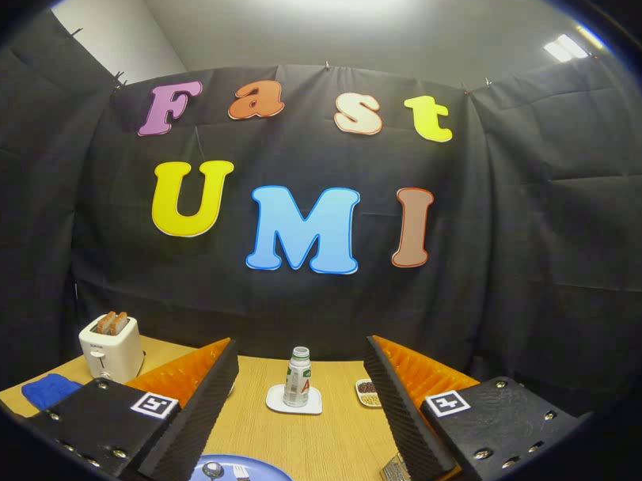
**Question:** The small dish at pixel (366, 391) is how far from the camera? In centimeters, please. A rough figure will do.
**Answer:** 58 cm.

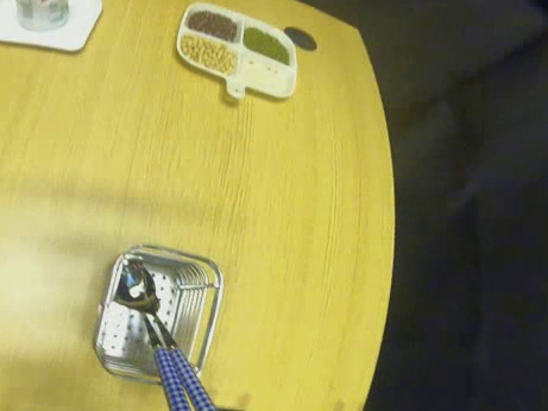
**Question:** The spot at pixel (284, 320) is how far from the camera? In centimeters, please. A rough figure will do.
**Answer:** 40 cm.

